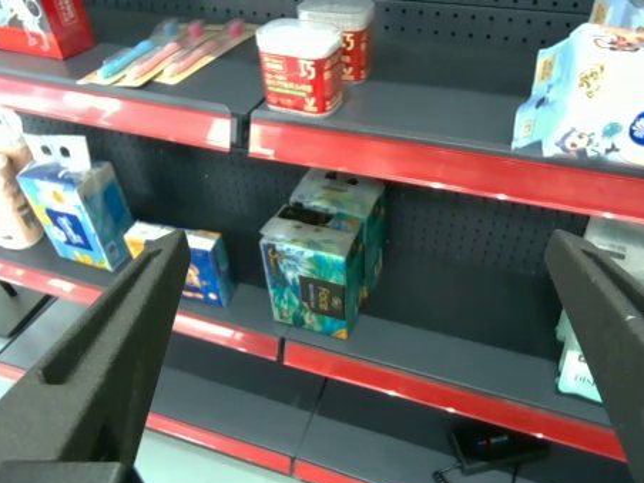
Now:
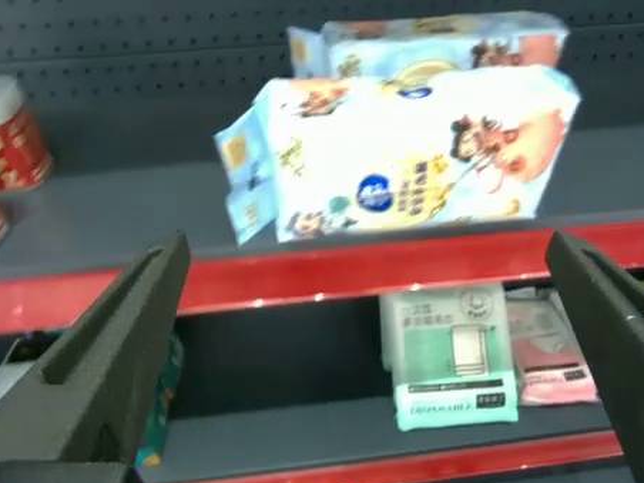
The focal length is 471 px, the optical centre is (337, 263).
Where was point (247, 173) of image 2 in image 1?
[543, 90]
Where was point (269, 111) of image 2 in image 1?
[583, 42]
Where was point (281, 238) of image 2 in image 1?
[546, 153]
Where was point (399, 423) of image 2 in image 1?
[559, 385]
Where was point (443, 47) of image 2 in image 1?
out of view
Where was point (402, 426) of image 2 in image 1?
[562, 388]
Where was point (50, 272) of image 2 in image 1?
[372, 134]
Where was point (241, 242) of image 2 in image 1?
[514, 147]
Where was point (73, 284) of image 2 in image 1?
[384, 146]
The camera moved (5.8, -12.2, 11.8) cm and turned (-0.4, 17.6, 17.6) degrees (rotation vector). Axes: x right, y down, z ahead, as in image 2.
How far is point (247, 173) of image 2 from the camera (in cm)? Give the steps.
Match in image 1: (543, 90)
Lens distortion: small
With the camera's turn undone = (543, 90) rotated by (0.4, -17.6, -17.6) degrees = (332, 68)
Shift in y = 68 - 173 = -105 px
Pixels from centre = 68 - 263 = -195 px
Depth = (focal length * move down - pixels from centre * move ahead) / shift = (471 * (-12.2) - (-195) * 11.8) / (-105) = (-5746.2 - (-2301)) / (-105) = -3445.2 / (-105) = 32.8 cm
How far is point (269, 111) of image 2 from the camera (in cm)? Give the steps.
Match in image 1: (583, 42)
Lens distortion: small
With the camera's turn undone = (583, 42) rotated by (0.4, -17.6, -17.6) degrees = (353, 18)
Shift in y = 18 - 111 = -93 px
Pixels from centre = 18 - 263 = -245 px
Depth = (focal length * move down - pixels from centre * move ahead) / shift = (471 * (-12.2) - (-245) * 11.8) / (-93) = (-5746.2 - (-2891)) / (-93) = -2855.2 / (-93) = 30.7 cm
